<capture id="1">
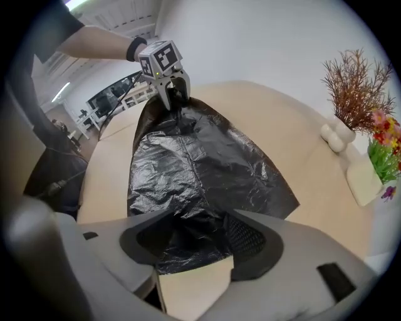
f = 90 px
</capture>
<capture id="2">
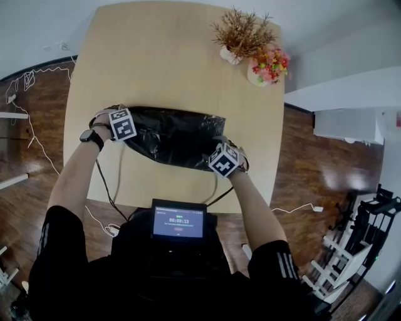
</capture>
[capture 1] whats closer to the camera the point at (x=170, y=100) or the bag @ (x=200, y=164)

The bag @ (x=200, y=164).

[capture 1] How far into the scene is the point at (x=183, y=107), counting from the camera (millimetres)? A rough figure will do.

266 mm.

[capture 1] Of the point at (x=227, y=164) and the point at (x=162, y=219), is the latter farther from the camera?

No.

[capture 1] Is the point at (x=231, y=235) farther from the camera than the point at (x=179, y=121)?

No.

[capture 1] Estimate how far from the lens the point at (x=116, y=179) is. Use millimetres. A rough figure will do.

149 mm.

